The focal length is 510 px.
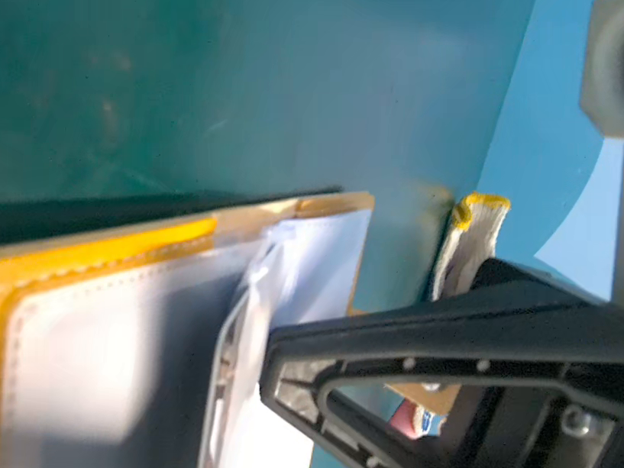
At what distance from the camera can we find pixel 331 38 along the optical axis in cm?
13.1

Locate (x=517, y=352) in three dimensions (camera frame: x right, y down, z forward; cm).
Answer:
(4.3, 2.5, 12.5)

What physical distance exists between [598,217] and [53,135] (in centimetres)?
68.7

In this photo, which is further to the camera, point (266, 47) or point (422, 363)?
point (422, 363)

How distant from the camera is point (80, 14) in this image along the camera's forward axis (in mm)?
57

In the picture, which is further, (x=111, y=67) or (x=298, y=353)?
(x=298, y=353)

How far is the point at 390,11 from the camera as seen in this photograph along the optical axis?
0.554 ft

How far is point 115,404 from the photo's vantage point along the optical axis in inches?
3.05

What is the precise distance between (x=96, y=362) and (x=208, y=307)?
3.1 cm

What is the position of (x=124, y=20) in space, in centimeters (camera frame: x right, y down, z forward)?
(-2.4, -2.6, 6.3)

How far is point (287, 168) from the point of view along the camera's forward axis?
0.126 m

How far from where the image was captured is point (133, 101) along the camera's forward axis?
0.226ft

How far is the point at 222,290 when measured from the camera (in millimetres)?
104

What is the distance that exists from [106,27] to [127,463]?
67mm

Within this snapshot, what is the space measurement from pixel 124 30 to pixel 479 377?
4.09 inches

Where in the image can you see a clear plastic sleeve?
[88, 388]

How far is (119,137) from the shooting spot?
6.8 cm

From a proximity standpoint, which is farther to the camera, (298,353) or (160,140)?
(298,353)
